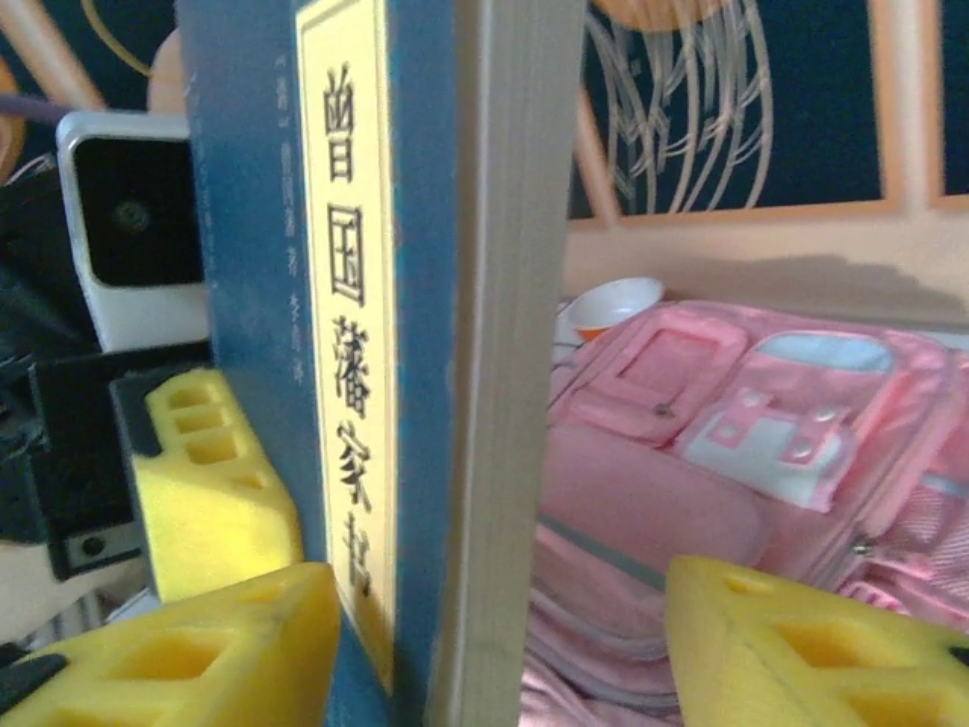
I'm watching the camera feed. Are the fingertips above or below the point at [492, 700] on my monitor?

Above

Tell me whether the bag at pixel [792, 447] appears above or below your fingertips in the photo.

Above

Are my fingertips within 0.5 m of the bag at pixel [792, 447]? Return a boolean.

True

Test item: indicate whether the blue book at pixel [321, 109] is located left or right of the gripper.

left

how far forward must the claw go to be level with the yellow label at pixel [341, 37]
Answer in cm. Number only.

1.1

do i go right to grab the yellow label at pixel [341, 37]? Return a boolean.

False

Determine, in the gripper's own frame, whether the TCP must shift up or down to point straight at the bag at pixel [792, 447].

down

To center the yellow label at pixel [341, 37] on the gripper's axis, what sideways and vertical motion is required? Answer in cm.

left by 1.9, up by 7.6

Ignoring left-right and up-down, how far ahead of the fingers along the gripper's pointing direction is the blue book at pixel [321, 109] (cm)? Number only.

1.6

